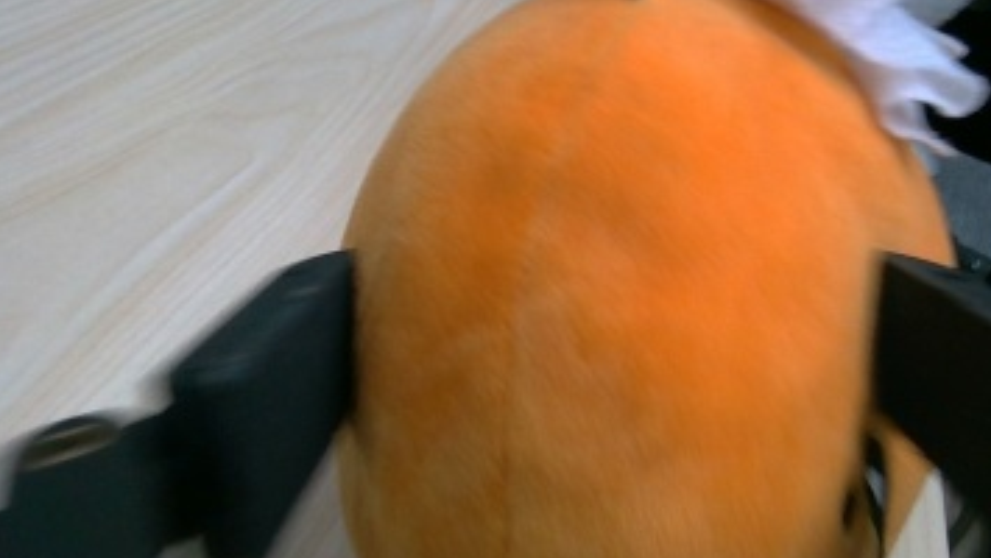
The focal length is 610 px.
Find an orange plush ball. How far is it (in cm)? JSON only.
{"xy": [643, 191], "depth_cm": 8.1}
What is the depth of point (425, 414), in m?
0.07
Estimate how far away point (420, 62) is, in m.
0.24
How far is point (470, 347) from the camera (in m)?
0.07
